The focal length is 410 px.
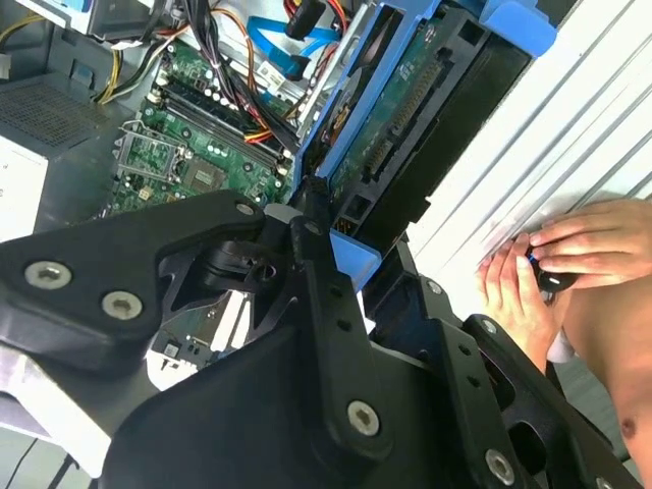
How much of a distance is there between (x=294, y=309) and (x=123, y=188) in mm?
457

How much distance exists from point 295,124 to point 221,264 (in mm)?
290

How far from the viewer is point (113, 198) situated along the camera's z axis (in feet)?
1.59

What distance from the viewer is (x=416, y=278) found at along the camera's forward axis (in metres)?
0.13

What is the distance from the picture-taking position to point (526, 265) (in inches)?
17.72

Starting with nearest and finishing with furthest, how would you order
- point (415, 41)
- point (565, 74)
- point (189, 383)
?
point (189, 383) < point (415, 41) < point (565, 74)

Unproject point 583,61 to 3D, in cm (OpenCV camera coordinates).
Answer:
(25.6, -17.9, 39.5)

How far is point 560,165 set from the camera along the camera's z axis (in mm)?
450

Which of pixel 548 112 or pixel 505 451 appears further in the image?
pixel 548 112

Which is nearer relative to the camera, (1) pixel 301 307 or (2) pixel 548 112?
(1) pixel 301 307

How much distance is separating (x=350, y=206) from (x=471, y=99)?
4.6 cm

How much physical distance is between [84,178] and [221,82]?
173mm

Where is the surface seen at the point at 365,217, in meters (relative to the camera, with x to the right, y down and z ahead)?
(0.013, -0.008, 0.128)

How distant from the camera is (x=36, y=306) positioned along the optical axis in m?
0.06

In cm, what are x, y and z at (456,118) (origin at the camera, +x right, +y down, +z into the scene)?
(3.5, -3.3, 10.7)

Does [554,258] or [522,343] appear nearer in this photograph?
[554,258]

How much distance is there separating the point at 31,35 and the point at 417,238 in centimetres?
45.4

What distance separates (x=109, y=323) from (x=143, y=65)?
419mm

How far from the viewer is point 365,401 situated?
66 millimetres

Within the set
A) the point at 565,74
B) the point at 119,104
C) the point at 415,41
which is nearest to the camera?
the point at 415,41

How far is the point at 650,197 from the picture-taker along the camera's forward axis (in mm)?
468

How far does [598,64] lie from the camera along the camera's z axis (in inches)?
15.57

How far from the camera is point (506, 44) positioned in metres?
0.10
